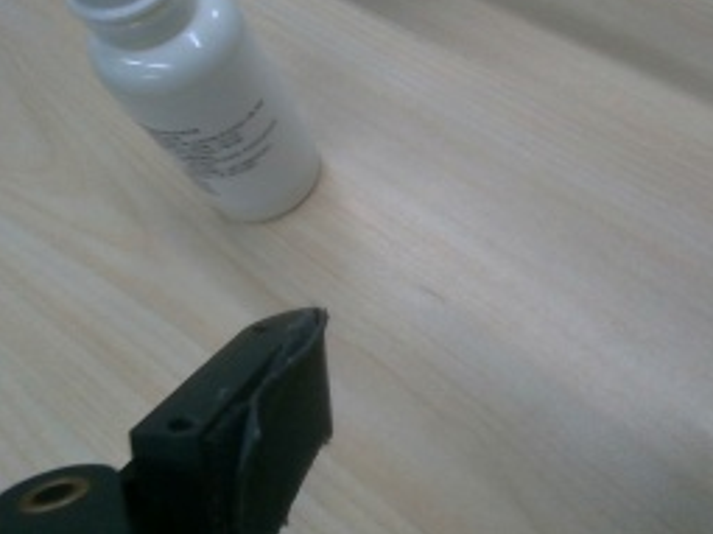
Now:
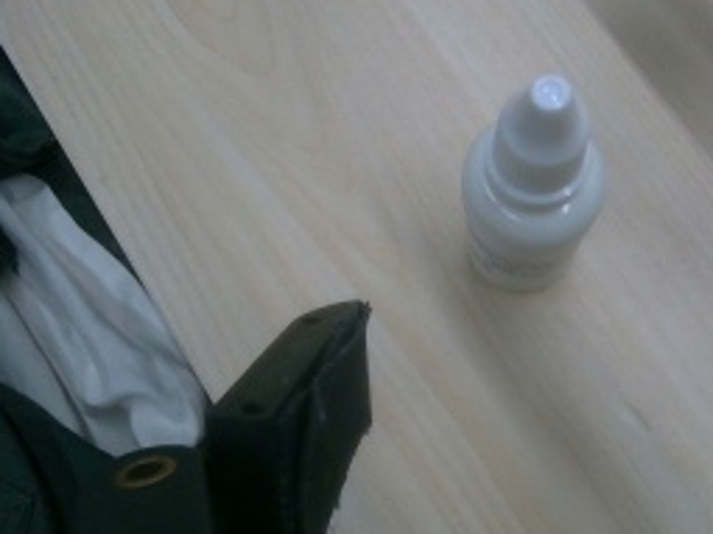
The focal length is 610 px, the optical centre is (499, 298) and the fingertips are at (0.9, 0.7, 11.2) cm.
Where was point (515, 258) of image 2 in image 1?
[181, 128]
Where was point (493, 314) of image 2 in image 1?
[251, 250]
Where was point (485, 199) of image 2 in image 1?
[100, 52]
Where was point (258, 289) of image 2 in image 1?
out of view
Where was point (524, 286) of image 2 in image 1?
[270, 208]
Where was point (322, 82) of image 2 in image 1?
[47, 110]
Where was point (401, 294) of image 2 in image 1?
[150, 265]
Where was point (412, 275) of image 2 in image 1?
[161, 245]
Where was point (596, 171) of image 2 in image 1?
out of view
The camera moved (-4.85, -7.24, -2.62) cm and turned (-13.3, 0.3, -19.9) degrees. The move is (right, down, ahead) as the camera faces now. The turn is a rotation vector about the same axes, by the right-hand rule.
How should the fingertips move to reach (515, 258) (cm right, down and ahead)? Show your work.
Same point in image 1: (181, 128)
Lens distortion: small
Corrected for the turn = (181, 128) rotated by (13.3, -0.3, 19.9) degrees = (251, -153)
Shift in y = -153 - 258 = -411 px
Pixels from centre = -153 - 298 = -451 px
Depth = (focal length * move down - pixels from centre * move ahead) / shift = (610 * (-7.24) - (-451) * (-2.62)) / (-411) = (-4416.4 - 1181.62) / (-411) = -5598.02 / (-411) = 13.6 cm
Right of the camera = (x - centre x) * depth / focal length = (515 - 499) * 13.6 / 610 = 0.4 cm
Down from the camera = (y - centre y) * depth / focal length = (258 - 298) * 13.6 / 610 = -0.9 cm
From the fingertips = (right, down, depth) - fingertips = (0.4, -0.9, 13.6) - (0.9, 0.7, 11.2) = (-0.5, -1.6, 2.4) cm
Between the fingers? no
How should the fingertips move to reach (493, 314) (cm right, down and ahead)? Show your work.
Same point in image 1: (251, 250)
Lens distortion: small
Corrected for the turn = (251, 250) rotated by (13.3, -0.3, 19.9) degrees = (290, 15)
Shift in y = 15 - 314 = -299 px
Pixels from centre = 15 - 298 = -283 px
Depth = (focal length * move down - pixels from centre * move ahead) / shift = (610 * (-7.24) - (-283) * (-2.62)) / (-299) = (-4416.4 - 741.46) / (-299) = -5157.86 / (-299) = 17.3 cm
Right of the camera = (x - centre x) * depth / focal length = (493 - 499) * 17.3 / 610 = -0.2 cm
Down from the camera = (y - centre y) * depth / focal length = (314 - 298) * 17.3 / 610 = 0.5 cm
From the fingertips = (right, down, depth) - fingertips = (-0.2, 0.5, 17.3) - (0.9, 0.7, 11.2) = (-1.1, -0.2, 6.1) cm
Between the fingers? no
